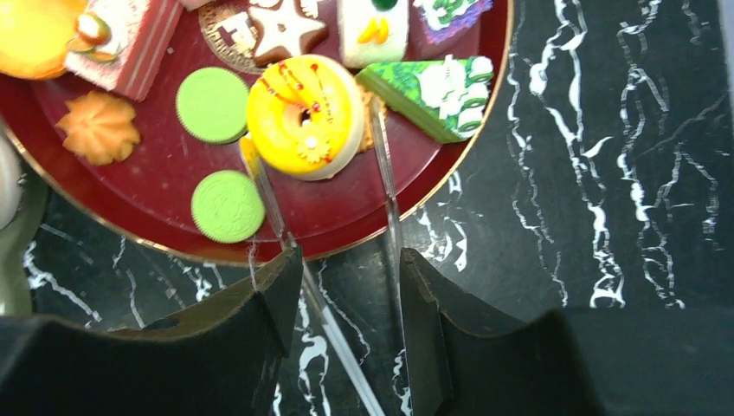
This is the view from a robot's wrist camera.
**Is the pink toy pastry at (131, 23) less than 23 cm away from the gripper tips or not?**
yep

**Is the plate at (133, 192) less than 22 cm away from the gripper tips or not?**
yep

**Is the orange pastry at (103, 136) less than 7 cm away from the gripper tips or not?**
nope

